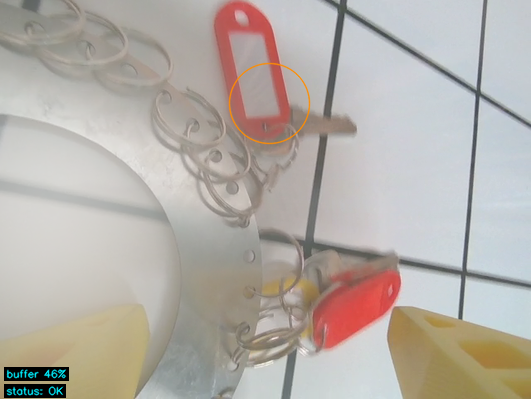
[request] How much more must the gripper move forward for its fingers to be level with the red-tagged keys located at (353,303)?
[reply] Roughly 2.4 cm.
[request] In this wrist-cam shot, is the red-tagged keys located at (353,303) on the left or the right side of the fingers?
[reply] Right.
